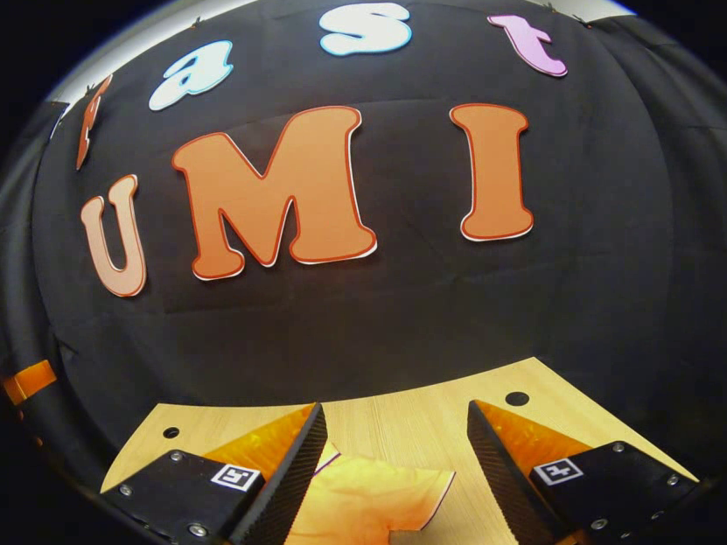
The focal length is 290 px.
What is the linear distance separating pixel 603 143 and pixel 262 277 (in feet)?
2.772

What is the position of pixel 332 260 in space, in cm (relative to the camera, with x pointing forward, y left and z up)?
(48.0, 5.3, 2.4)

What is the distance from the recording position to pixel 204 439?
1.512 ft

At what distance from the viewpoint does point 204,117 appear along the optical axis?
1.232 feet

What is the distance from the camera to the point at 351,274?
19.31 inches

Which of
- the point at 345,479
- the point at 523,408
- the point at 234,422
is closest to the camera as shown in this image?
the point at 345,479

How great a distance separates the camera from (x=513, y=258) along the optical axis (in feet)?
1.636

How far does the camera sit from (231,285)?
483 mm

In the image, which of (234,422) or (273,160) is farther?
(234,422)

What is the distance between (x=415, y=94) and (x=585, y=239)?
502 mm

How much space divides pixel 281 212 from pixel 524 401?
620 mm

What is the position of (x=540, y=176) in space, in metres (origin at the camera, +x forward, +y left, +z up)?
(0.447, -0.343, 0.223)

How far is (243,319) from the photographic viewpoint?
1.670 ft

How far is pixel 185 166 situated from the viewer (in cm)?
40.3

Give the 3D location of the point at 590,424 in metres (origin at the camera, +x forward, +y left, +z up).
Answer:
(0.307, -0.405, -0.311)

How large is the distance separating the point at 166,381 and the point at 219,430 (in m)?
0.210

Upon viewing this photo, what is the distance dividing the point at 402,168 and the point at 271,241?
25.9 cm

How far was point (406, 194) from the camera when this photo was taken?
0.453 m

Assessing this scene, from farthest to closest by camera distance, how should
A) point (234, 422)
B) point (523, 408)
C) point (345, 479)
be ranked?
point (234, 422) → point (523, 408) → point (345, 479)

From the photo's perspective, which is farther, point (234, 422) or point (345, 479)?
point (234, 422)

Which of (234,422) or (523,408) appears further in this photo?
(234,422)

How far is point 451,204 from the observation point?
462mm

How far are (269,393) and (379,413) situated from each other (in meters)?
0.258
